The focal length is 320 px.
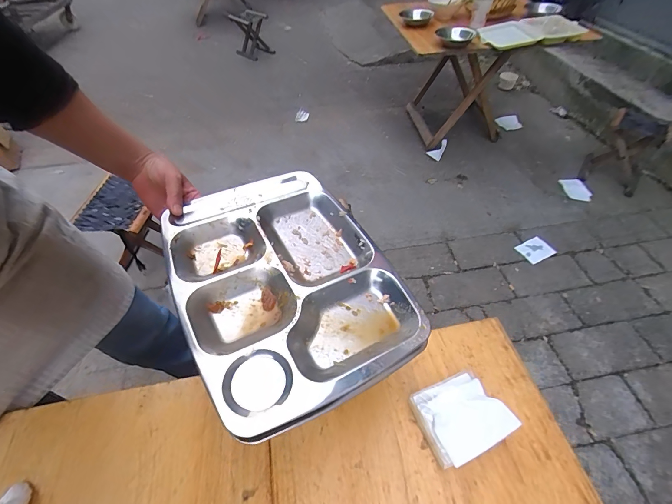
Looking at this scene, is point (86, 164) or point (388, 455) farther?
point (86, 164)

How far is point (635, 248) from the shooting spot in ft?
4.324

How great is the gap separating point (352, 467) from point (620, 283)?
1316 millimetres

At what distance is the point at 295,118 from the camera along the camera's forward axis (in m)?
2.199

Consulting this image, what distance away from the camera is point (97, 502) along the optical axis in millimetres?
406

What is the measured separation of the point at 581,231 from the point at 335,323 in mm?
1436

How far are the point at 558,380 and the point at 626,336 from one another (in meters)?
0.316

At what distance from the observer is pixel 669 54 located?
175.3cm

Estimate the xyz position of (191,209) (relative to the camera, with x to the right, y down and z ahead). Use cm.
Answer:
(-22.1, -6.5, 49.4)

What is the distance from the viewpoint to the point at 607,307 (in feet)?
3.709

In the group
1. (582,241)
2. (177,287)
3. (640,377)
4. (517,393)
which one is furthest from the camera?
(582,241)

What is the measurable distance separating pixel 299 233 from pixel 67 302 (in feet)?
1.278

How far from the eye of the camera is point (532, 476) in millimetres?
395

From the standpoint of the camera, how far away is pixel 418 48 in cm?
148.6

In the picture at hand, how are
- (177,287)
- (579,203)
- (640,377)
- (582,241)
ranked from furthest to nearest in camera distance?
(579,203)
(582,241)
(640,377)
(177,287)

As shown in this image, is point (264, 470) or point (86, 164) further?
point (86, 164)

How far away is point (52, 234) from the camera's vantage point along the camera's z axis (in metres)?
0.488

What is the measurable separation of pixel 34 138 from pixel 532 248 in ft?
8.644

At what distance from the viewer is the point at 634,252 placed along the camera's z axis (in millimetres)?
1307

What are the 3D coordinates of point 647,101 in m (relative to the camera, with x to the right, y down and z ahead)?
(1.934, -0.934, 2.007)

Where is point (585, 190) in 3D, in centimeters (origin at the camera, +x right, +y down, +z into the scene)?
(119.9, -29.5, 155.4)

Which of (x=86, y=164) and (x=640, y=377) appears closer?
(x=640, y=377)

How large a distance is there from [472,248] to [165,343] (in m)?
1.118
